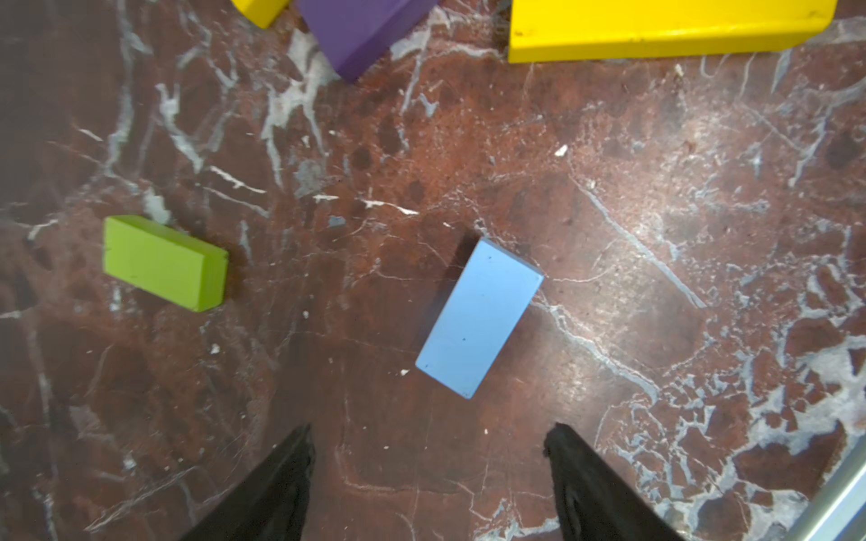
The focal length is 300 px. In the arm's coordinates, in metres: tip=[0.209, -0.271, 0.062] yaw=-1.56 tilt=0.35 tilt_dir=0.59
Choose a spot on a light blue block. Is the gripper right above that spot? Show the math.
Light blue block: pixel (481, 318)
Going straight down, the gripper lands at: (449, 374)
Error right in the picture ≈ 0.013 m
Error up in the picture ≈ 0.025 m
Picture right, in the arm's axes = (cos(yaw), sin(yaw)) = (cos(-1.56), sin(-1.56)) = (0.011, -1.000)
Picture up, in the arm's axes = (-sin(yaw), cos(yaw)) = (1.000, 0.011)
Move = error right * picture right + error up * picture up = 0.013 * (0.011, -1.000) + 0.025 * (1.000, 0.011) = (0.025, -0.013) m
Target = tip + move = (0.209, -0.271) + (0.025, -0.013) = (0.234, -0.284) m
Distance to move = sqrt(0.025^2 + (-0.013)^2) = 0.028 m
Lined up (within 0.02 m)? 0.028 >= 0.02, so no
